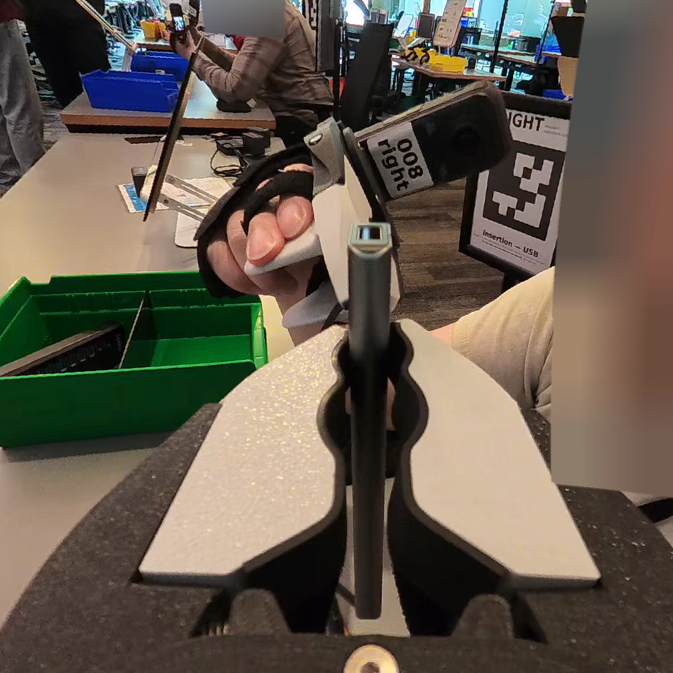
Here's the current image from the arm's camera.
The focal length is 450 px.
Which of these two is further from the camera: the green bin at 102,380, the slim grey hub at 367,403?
Farther: the green bin
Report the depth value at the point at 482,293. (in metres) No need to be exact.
I'd estimate 2.30 metres.
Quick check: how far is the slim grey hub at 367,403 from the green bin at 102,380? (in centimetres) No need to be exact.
Around 41 centimetres.
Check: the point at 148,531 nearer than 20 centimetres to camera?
Yep.
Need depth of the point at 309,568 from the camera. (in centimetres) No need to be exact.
Looks like 7 centimetres.
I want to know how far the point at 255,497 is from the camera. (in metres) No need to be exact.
I'd say 0.07 metres.
